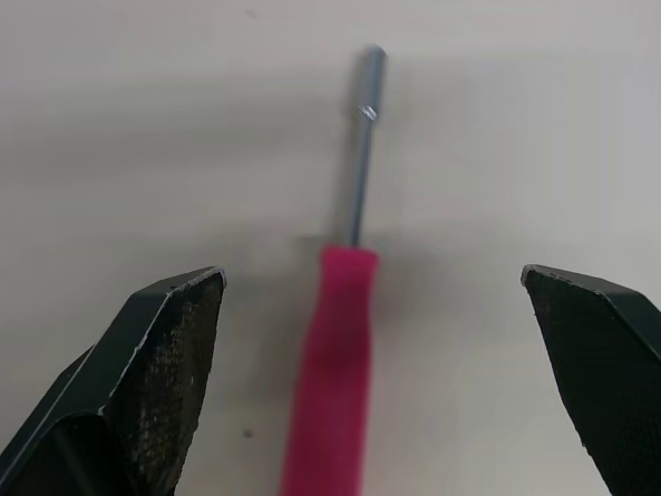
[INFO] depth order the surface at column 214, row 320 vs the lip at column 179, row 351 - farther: not in the image
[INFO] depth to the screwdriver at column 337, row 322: 0.114 meters
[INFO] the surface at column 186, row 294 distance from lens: 0.078 meters
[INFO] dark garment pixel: no dark garment in this image
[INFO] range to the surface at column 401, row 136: 0.150 meters
